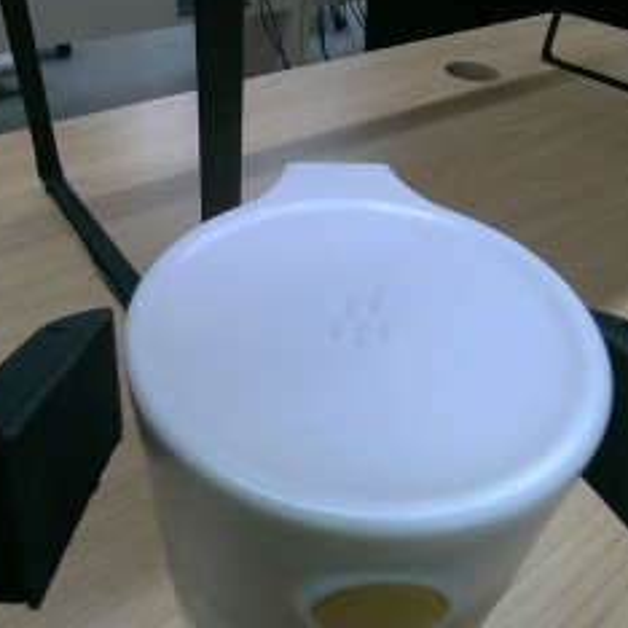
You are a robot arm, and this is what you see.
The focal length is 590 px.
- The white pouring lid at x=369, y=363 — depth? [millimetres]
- 68 millimetres
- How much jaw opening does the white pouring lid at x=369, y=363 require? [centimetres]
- 6 centimetres
